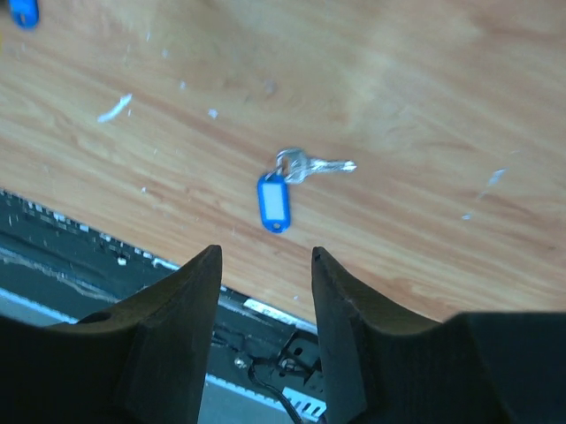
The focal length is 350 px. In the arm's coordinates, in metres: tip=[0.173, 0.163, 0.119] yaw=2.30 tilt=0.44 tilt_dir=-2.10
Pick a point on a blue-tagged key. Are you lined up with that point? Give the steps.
Blue-tagged key: at (271, 187)
Spot straight below the gripper: (292, 174)
Offset right in the picture ≈ -0.014 m
Offset up in the picture ≈ -0.010 m
Picture right, in the arm's axes = (cos(yaw), sin(yaw)) = (cos(2.30), sin(2.30)) = (-0.666, 0.746)
Picture up, in the arm's axes = (-sin(yaw), cos(yaw)) = (-0.746, -0.666)
Move = offset right × picture right + offset up × picture up = -0.014 × (-0.666, 0.746) + (-0.010) × (-0.746, -0.666) = (0.017, -0.004) m
New position = tip + move = (0.173, 0.163) + (0.017, -0.004) = (0.190, 0.159) m
Distance to move = √(0.017² + (-0.004)²) = 0.017 m
Lined up (within 0.02 m)? 0.017 < 0.02, so yes
